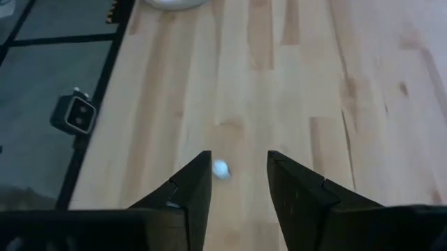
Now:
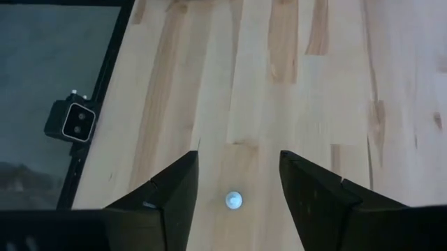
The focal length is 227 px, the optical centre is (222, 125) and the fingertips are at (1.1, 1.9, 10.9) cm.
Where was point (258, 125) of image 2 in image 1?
[242, 107]
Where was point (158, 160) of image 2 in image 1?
[152, 145]
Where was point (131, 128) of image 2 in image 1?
[127, 120]
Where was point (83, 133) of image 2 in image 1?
[84, 124]
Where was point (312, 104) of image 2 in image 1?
[289, 86]
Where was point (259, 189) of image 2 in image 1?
[246, 162]
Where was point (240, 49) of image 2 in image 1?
[223, 47]
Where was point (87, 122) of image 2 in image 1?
[88, 115]
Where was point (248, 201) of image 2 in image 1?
[236, 174]
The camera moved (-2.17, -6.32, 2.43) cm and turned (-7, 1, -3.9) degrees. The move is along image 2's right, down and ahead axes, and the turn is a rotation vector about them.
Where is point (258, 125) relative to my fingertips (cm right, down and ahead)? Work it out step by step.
Same point in image 1: (242, 107)
Lens distortion: small
Without the rotation = (242, 107) rotated by (7, -1, 3.9) degrees = (240, 80)
Shift in y = 80 − 125 = -45 px
Pixels from centre = 80 − 125 = -45 px
Depth = (focal length × move down − pixels from centre × move ahead) ÷ shift = (227 × (-6.32) − (-45) × 2.43) ÷ (-45) = (-1434.64 − (-109.35)) ÷ (-45) = -1325.29 ÷ (-45) = 29.5 cm
Right of the camera = (x − centre x) × depth ÷ focal length = (258 − 222) × 29.5 ÷ 227 = 4.7 cm
Down from the camera = (y − centre y) × depth ÷ focal length = (125 − 125) × 29.5 ÷ 227 = 0.0 cm
From the fingertips = (right, down, depth) − fingertips = (4.7, 0.0, 29.5) − (1.1, 1.9, 10.9) = (3.6, -1.9, 18.6) cm
Would the fingertips close on that exact spot? no
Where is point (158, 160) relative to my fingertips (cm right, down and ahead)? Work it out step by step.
Same point in image 1: (152, 145)
Lens distortion: small
Without the rotation = (152, 145) rotated by (7, -1, 3.9) degrees = (148, 112)
Shift in y = 112 − 160 = -48 px
Pixels from centre = 112 − 125 = -13 px
Depth = (focal length × move down − pixels from centre × move ahead) ÷ shift = (227 × (-6.32) − (-13) × 2.43) ÷ (-48) = (-1434.64 − (-31.59)) ÷ (-48) = -1403.05 ÷ (-48) = 29.2 cm
Right of the camera = (x − centre x) × depth ÷ focal length = (158 − 222) × 29.2 ÷ 227 = -8.2 cm
Down from the camera = (y − centre y) × depth ÷ focal length = (160 − 125) × 29.2 ÷ 227 = 4.5 cm
From the fingertips = (right, down, depth) − fingertips = (-8.2, 4.5, 29.2) − (1.1, 1.9, 10.9) = (-9.3, 2.6, 18.3) cm
Would the fingertips close on that exact spot? no
